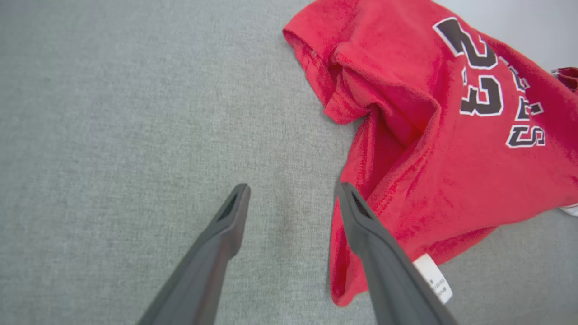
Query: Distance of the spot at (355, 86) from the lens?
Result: 0.165 meters
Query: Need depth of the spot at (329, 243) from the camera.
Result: 0.147 meters
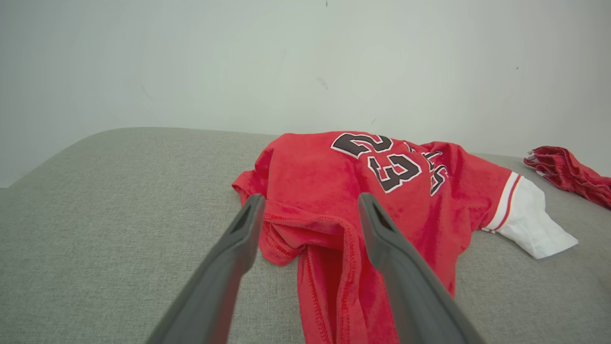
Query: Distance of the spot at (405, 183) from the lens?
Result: 0.256 meters
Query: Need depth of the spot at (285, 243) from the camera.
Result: 0.200 meters
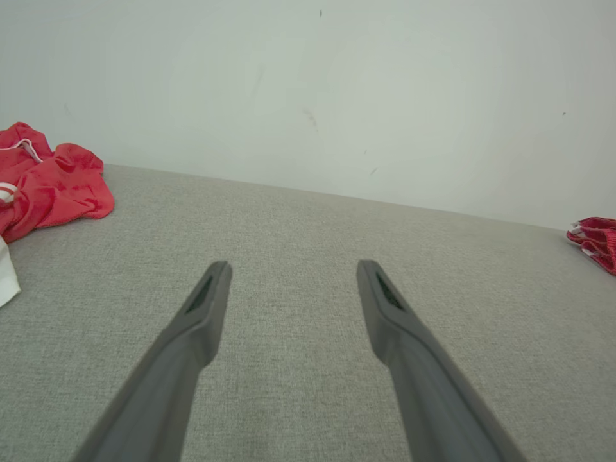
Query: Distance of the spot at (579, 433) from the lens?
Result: 0.220 meters
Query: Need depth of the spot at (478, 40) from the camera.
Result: 0.611 meters
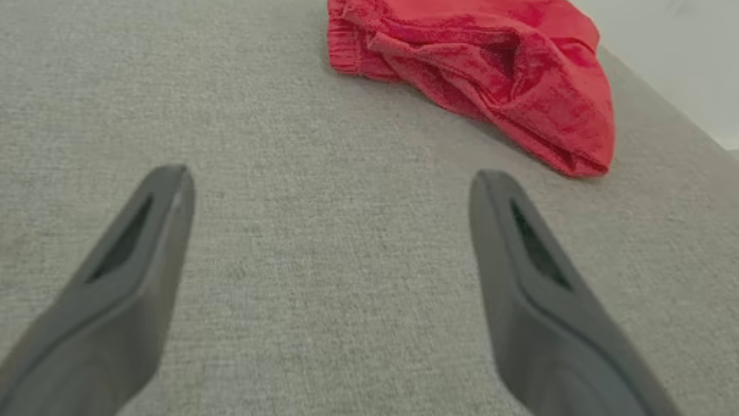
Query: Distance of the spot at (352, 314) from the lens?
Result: 0.236 meters
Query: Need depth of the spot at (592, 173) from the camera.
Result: 0.316 meters
